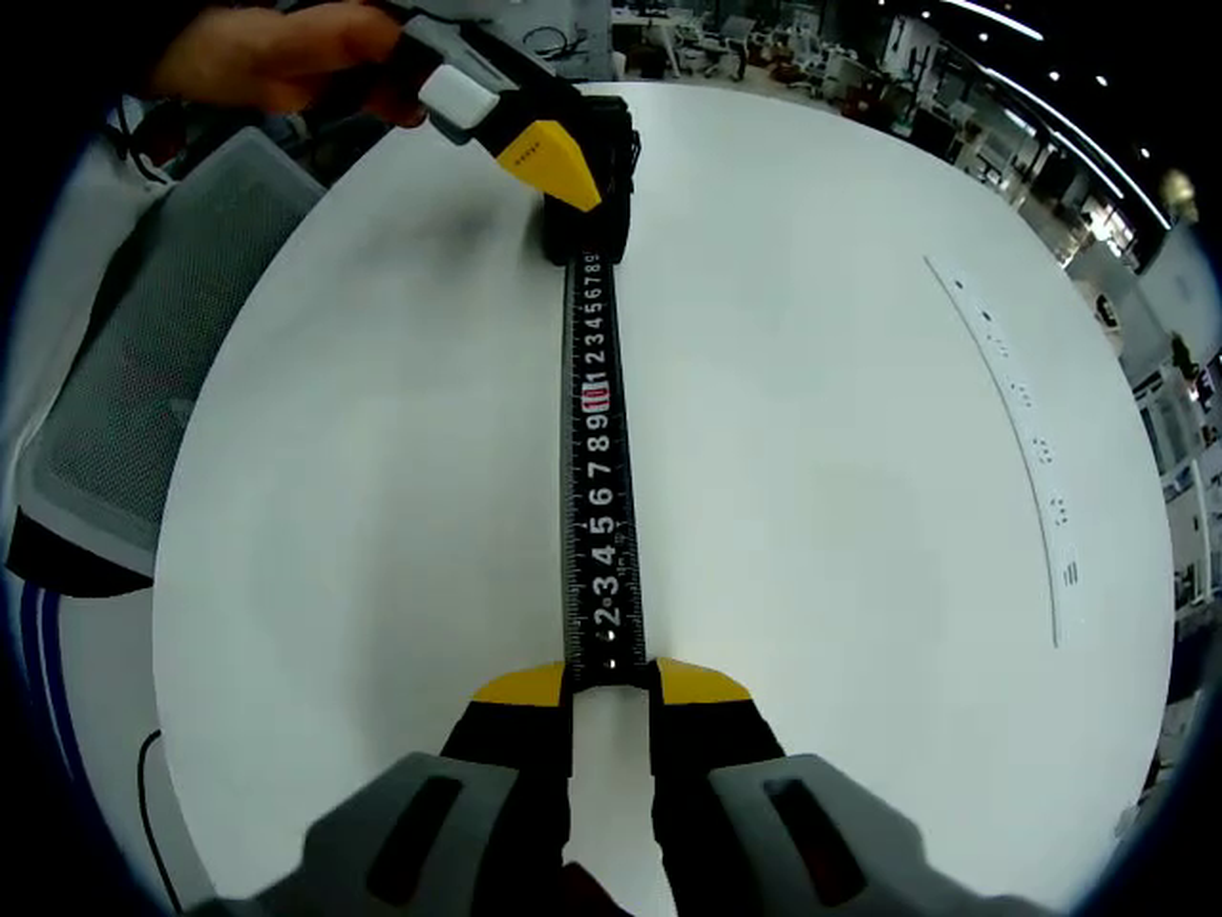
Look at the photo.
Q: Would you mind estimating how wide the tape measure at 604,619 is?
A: 0.9 in
